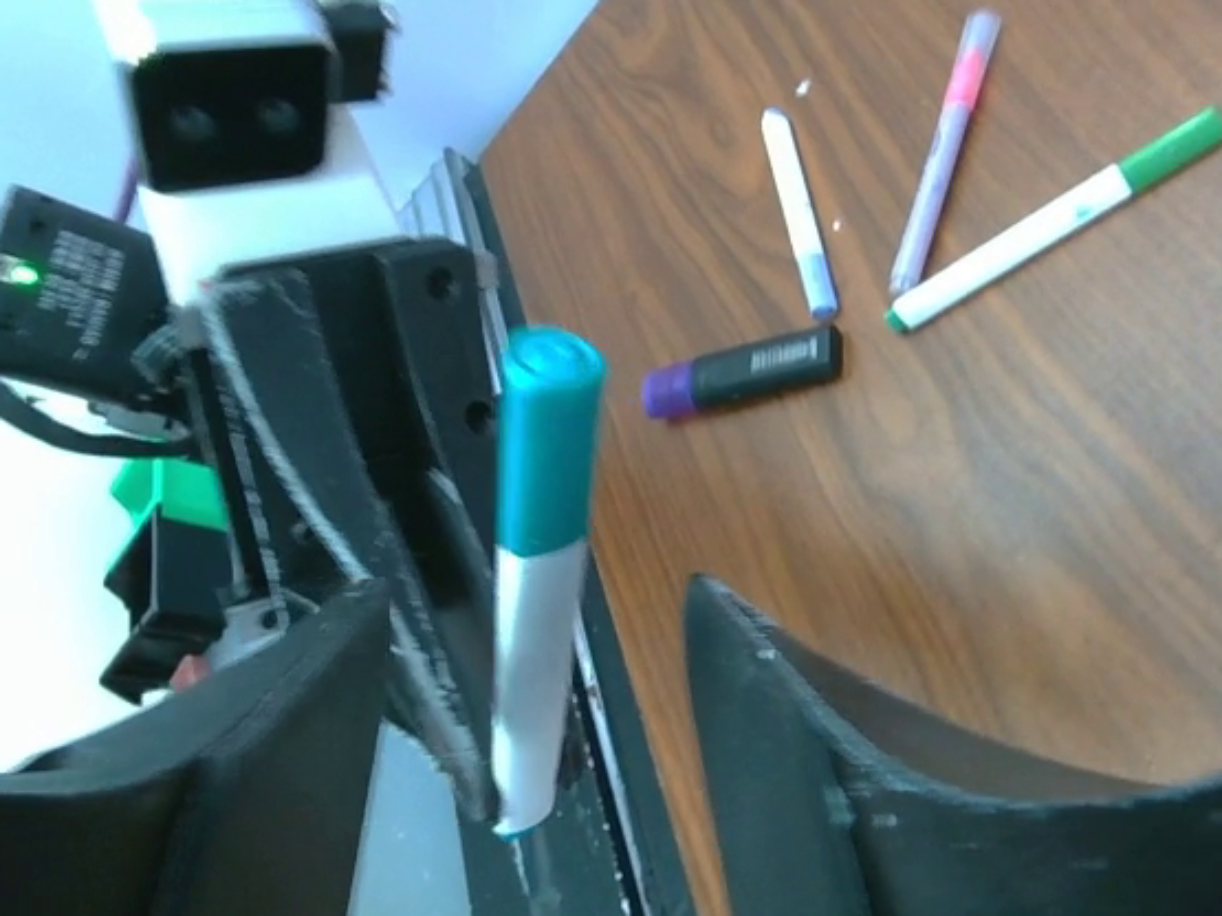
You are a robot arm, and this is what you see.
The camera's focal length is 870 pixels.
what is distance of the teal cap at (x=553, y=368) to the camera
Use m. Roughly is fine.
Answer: 0.10 metres from the camera.
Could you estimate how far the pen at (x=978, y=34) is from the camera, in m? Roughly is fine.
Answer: About 0.35 metres.
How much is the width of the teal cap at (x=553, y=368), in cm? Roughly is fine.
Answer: Just about 1 centimetre.
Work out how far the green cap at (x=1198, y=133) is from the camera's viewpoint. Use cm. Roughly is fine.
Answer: Approximately 28 centimetres.
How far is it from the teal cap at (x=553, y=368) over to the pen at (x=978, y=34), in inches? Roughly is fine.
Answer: The distance is about 14 inches.
